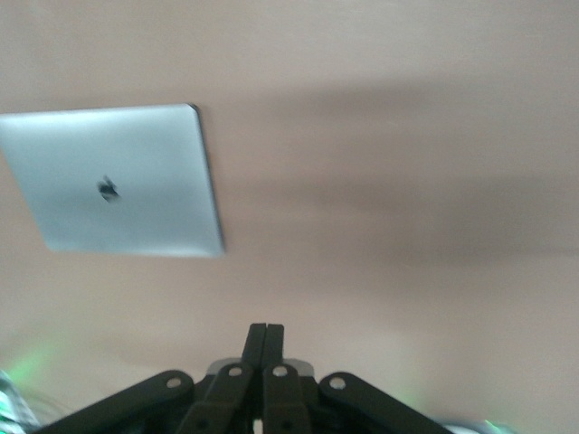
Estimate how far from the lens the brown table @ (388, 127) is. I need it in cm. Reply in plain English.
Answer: 39.2 centimetres, roughly.
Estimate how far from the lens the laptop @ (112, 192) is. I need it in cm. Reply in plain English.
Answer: 49.1 centimetres, roughly.
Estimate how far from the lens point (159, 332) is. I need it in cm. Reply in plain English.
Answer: 61.8 centimetres, roughly.
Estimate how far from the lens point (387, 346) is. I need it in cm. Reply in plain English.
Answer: 53.6 centimetres, roughly.
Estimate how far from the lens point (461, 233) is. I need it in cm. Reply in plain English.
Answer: 43.3 centimetres, roughly.
